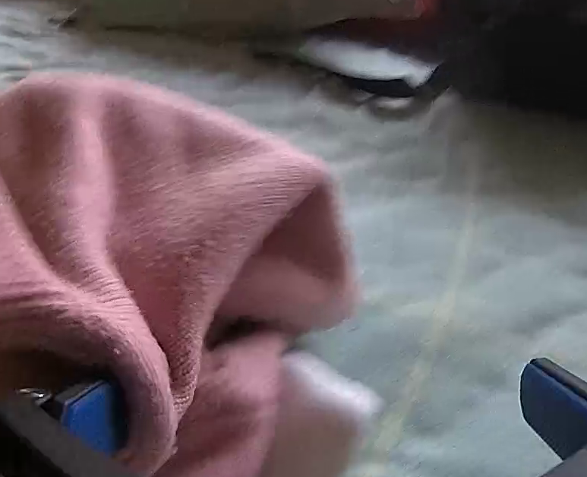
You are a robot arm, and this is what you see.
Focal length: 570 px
[INFO] straight-line distance the spot at (386,30) to the sweater @ (110,223): 614 millimeters
[INFO] the sweater @ (110,223) observed depth: 164 millimeters
[INFO] the spot at (20,289) depth: 125 millimeters
[INFO] the spot at (386,30) distance to camera: 691 millimeters
[INFO] Distance (the spot at (118,72), the spot at (470,443)): 488 millimeters
[INFO] the spot at (93,386) distance from the spot at (388,13): 618 millimeters
[INFO] range to the spot at (470,443): 245 millimeters
[INFO] the spot at (388,13) vs the spot at (287,404) nearer: The spot at (287,404)
